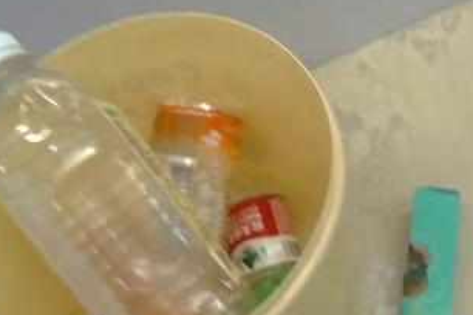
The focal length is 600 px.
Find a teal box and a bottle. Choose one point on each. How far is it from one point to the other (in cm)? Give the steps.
Teal box: pixel (433, 247), depth ≈ 51.1 cm
Bottle: pixel (73, 173), depth ≈ 34.0 cm
Difference in the image plane ≈ 24.2 cm
Depth difference = 51.1 - 34.0 = 17.1 cm
Total distance = √(difference in the image plane² + depth difference²) = √(24.2² + 17.1²) = 29.6 cm
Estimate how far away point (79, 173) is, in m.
0.340
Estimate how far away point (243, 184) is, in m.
0.513
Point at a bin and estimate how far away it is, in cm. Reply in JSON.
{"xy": [135, 62], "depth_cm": 42.3}
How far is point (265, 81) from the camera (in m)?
0.412
